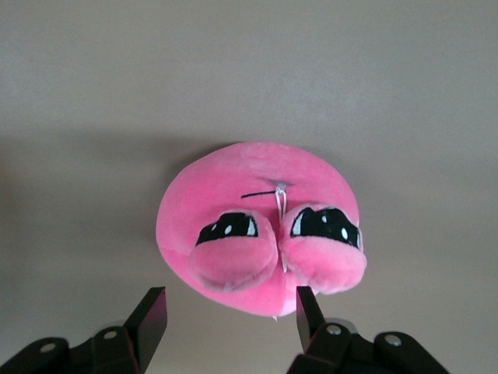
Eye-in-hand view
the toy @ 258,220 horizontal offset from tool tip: Right 1.7cm.
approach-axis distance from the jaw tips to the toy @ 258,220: 4.4cm.
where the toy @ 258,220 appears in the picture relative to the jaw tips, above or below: Above.
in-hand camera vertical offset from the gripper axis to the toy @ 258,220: Up 3.3cm.
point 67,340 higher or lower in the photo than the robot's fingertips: Lower.
